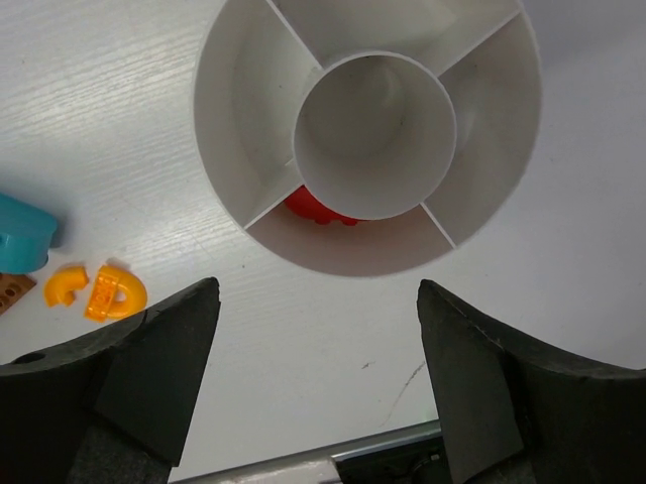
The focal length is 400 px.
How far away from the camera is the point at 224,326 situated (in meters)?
0.330

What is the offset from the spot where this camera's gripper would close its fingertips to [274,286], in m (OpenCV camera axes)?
(-0.040, 0.019, 0.165)

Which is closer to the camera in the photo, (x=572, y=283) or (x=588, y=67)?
(x=588, y=67)

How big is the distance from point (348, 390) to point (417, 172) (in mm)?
259

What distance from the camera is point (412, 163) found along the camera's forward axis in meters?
0.182

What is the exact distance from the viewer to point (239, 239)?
29.5 centimetres

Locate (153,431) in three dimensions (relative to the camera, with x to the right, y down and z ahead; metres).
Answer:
(-0.044, 0.048, 0.098)

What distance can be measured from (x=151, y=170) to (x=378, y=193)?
17.4 cm

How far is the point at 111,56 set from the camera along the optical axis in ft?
0.782

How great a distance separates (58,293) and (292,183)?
237 millimetres

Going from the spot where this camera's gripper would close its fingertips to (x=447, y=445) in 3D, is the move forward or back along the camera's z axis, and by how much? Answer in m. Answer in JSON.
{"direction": "back", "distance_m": 0.037}

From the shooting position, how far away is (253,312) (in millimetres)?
325

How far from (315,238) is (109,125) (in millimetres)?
159

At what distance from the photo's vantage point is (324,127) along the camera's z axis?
0.775ft

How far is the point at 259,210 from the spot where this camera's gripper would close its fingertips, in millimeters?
58

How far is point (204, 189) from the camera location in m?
0.277

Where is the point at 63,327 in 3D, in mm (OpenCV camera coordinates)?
(-223, 73, 327)

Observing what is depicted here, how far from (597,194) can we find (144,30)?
0.322 m

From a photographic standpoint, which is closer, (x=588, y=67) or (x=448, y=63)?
(x=448, y=63)

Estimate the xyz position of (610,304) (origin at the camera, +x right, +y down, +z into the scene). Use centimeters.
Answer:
(23.5, 5.4, 33.0)

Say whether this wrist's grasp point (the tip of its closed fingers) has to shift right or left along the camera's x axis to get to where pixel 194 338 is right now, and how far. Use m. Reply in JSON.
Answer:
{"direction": "left", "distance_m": 0.038}

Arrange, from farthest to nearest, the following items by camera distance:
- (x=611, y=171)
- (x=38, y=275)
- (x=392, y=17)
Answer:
(x=38, y=275) → (x=611, y=171) → (x=392, y=17)

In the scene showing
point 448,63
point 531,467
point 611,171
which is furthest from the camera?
point 611,171

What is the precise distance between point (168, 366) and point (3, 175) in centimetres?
25.6

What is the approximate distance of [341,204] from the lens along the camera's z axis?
0.532 feet

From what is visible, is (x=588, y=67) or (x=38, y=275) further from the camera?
(x=38, y=275)

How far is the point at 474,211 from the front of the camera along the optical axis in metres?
0.198
